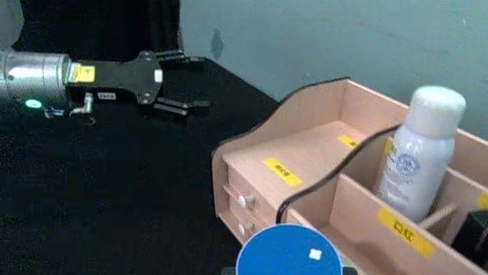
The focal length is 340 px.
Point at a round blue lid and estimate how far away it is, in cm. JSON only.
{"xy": [289, 267], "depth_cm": 14.8}
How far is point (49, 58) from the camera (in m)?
0.353
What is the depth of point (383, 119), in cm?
38.1
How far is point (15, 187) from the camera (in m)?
0.421
